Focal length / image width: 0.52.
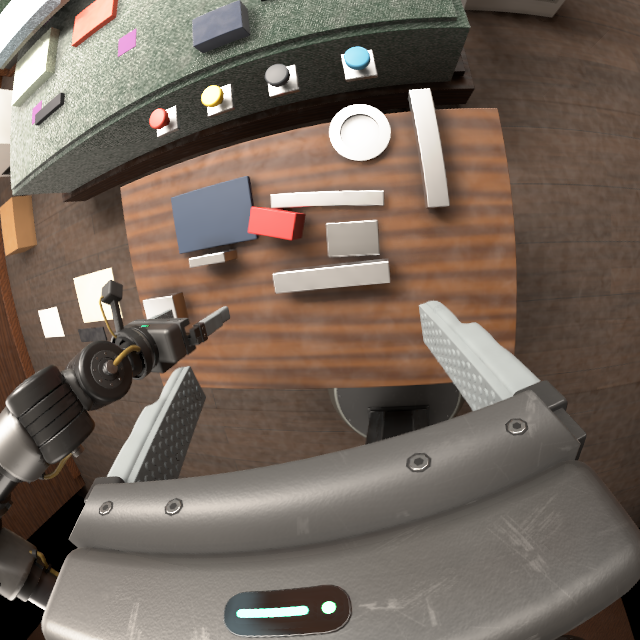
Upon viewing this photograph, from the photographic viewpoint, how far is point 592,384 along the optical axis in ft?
3.952

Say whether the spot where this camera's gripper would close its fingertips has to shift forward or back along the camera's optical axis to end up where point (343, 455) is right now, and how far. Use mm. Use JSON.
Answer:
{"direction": "back", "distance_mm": 90}

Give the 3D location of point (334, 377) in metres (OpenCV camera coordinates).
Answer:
(0.029, 0.113, 0.645)

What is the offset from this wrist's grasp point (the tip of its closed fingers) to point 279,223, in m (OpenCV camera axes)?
(-0.059, -0.173, 0.367)

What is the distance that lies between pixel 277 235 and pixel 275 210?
0.136 ft

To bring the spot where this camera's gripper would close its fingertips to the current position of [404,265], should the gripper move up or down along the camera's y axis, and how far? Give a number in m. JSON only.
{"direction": "up", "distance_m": 0.110}

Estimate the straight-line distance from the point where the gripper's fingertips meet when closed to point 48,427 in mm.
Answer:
276

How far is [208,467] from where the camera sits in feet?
6.184

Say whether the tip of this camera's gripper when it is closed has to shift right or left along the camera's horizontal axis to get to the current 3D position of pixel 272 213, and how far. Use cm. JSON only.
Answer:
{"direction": "left", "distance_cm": 7.1}

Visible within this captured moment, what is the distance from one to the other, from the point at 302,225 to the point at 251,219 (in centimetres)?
9.0

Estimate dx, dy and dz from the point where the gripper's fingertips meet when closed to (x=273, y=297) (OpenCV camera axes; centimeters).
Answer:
(-8.2, -5.9, 47.2)

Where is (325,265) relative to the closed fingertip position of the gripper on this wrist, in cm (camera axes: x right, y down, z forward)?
(1.6, -11.1, 41.8)

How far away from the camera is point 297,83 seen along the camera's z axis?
1.577 ft

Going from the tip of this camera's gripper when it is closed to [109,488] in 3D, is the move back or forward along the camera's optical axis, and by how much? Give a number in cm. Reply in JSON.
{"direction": "back", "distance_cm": 8.8}

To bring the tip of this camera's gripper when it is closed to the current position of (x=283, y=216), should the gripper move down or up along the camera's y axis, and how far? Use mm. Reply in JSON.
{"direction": "up", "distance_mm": 183}

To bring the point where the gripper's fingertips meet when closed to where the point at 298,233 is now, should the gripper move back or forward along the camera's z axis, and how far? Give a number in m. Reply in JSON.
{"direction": "forward", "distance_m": 0.397}

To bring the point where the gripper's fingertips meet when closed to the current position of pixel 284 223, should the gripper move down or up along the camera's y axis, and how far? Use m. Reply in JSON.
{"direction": "up", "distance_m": 0.172}

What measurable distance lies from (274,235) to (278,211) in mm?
40

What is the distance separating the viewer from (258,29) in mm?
588

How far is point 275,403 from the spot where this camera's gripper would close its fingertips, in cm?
152.3
